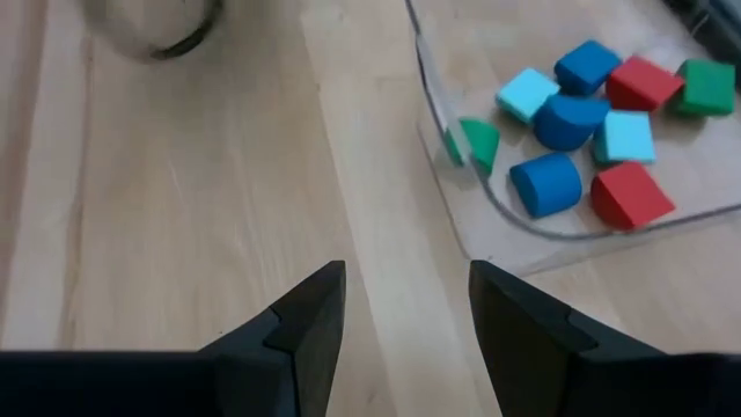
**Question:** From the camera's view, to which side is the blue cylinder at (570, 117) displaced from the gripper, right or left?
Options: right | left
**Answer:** right

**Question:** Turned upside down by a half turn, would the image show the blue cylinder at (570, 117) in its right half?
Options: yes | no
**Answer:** no

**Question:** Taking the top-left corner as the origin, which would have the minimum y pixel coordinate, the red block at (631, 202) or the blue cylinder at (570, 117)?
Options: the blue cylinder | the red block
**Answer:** the blue cylinder

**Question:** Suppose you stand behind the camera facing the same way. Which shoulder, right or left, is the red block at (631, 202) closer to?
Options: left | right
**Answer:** right

